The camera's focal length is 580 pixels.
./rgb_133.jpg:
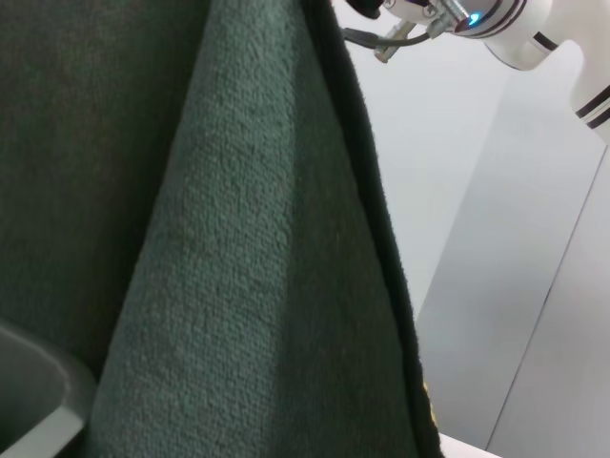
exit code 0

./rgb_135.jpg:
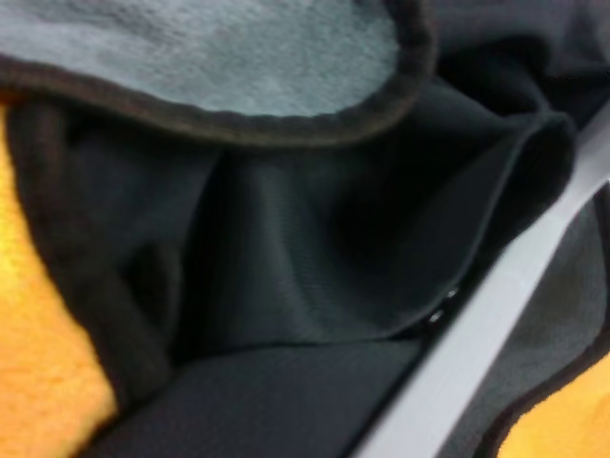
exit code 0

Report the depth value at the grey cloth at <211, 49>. about 0.128 m
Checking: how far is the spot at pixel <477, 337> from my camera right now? about 0.123 m
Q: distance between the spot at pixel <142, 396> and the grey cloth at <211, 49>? about 0.076 m
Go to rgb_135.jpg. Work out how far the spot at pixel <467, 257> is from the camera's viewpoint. about 0.125 m
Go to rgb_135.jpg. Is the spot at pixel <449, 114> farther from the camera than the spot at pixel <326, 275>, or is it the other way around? the spot at pixel <449, 114>
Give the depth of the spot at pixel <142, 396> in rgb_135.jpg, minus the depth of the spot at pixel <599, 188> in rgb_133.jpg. -1.206 m
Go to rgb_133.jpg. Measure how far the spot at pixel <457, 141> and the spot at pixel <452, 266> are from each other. about 0.623 m
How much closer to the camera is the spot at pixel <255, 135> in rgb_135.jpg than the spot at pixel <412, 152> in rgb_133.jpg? 0.664 m
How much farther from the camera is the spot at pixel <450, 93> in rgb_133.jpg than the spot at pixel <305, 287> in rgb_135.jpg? 0.653 m
